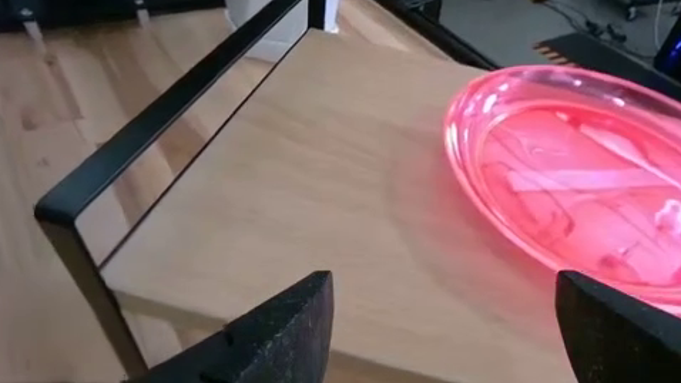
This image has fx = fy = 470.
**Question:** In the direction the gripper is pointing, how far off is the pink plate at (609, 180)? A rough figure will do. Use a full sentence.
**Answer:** The fingertips would draw level with the pink plate at (609, 180) after a forward move of 4 inches.

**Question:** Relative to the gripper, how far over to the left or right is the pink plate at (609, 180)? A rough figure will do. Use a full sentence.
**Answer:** The lateral offset of the pink plate at (609, 180) from the gripper fingertips is 3 inches right.

